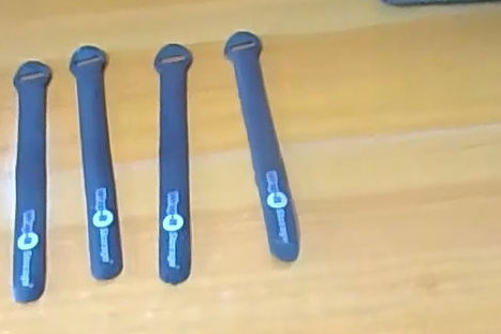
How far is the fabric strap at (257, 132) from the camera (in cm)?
44.5
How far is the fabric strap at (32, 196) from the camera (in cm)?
44.0
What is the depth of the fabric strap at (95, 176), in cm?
44.7
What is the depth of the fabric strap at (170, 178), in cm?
44.4
